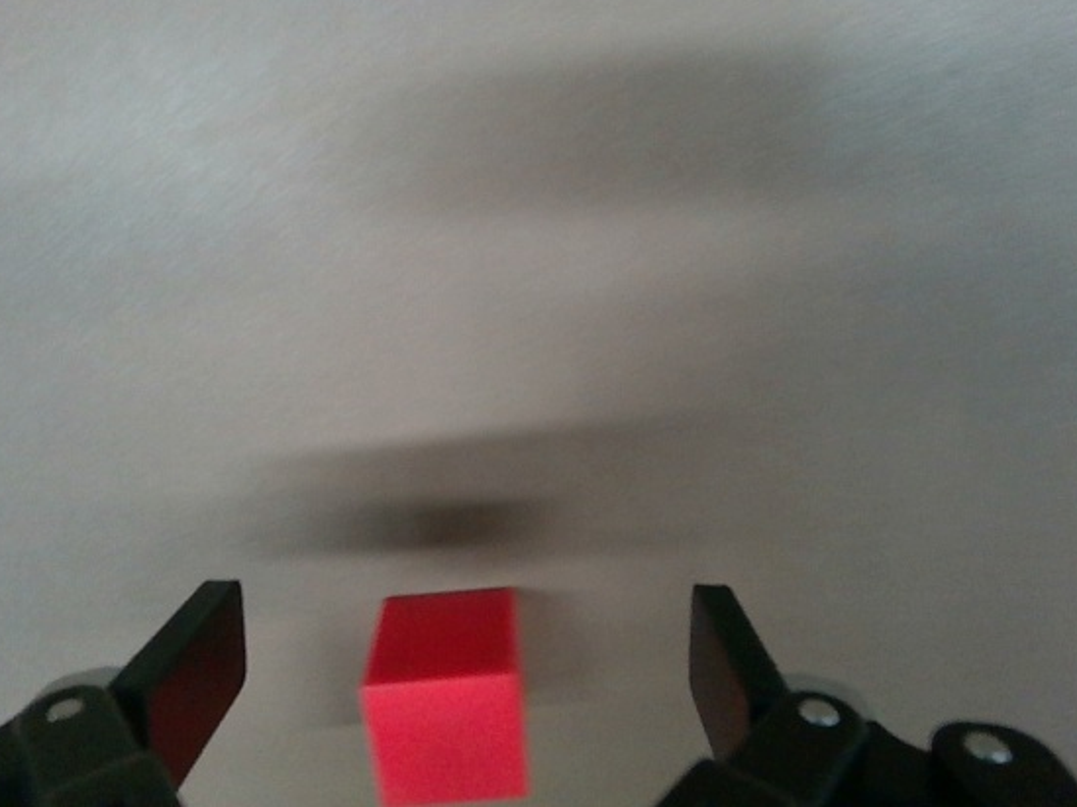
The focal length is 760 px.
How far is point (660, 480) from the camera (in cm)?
19.3
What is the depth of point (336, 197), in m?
0.175
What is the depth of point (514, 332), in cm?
18.3
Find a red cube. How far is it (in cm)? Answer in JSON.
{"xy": [448, 696], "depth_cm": 16.5}
